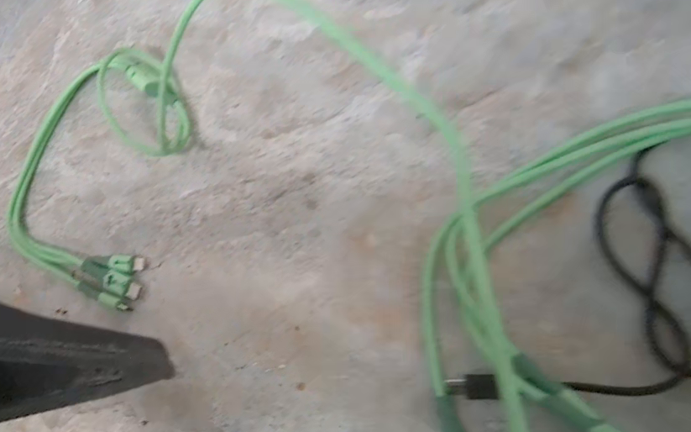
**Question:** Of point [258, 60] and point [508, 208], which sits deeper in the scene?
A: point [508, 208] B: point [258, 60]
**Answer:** B: point [258, 60]

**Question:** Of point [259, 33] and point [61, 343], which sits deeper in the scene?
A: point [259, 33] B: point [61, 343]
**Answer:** A: point [259, 33]

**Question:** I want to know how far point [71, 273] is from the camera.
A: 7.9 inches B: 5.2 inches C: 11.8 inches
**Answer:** C: 11.8 inches

